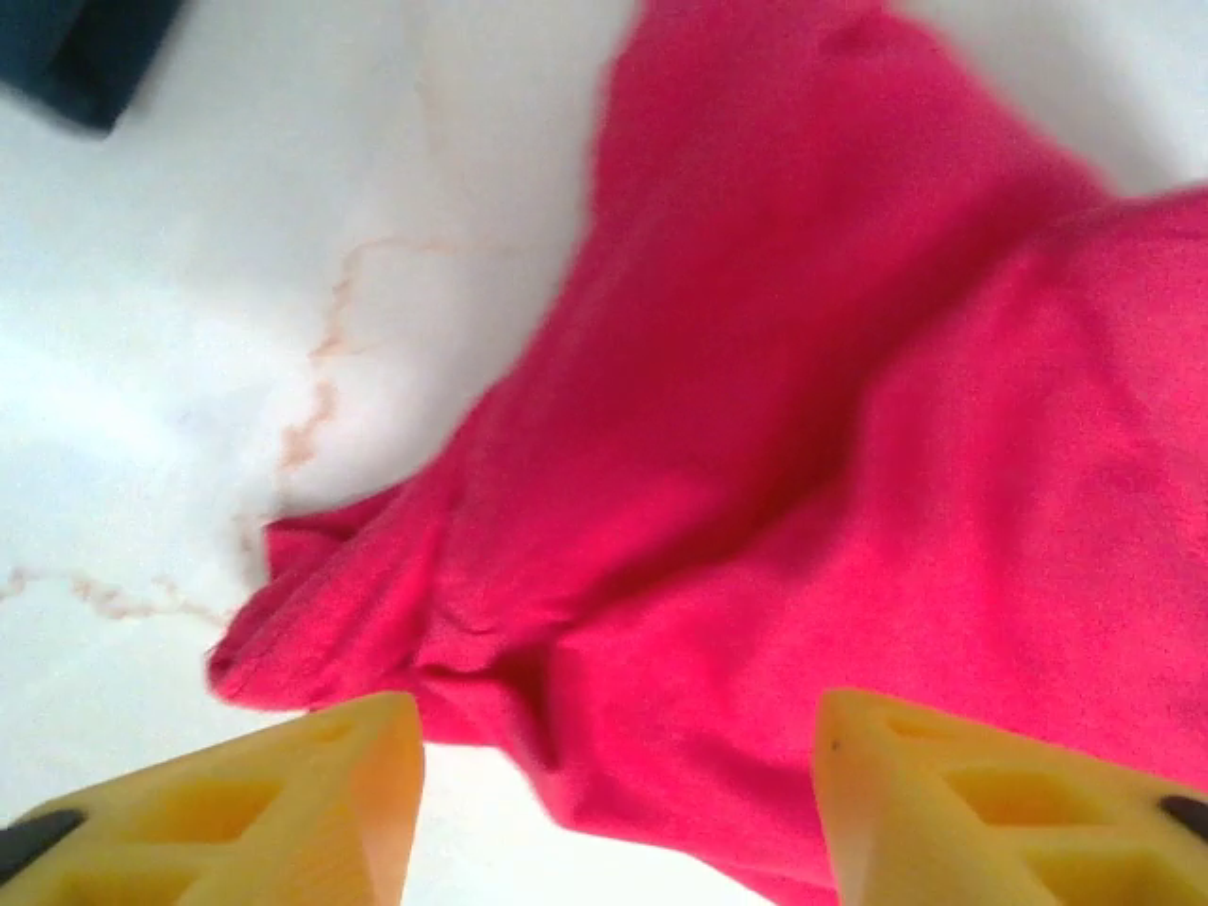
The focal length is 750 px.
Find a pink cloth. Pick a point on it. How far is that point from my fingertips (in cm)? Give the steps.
Where the fingertips would meet: pixel (617, 728), depth: about 9.4 cm
Pink cloth: pixel (850, 416), depth: about 11.9 cm
Forward = object depth - fingertip depth = 11.9 - 9.4 = 2.5 cm
Right of the fingertips: about 3.8 cm
Down from the fingertips: about -4.1 cm
Distance = sqrt(forward^2 + right^2 + down^2) = sqrt(2.5^2 + 3.8^2 + (-4.1)^2) = 6.1 cm
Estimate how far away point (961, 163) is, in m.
0.116
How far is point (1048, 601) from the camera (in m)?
0.120
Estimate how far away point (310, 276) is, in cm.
14.1
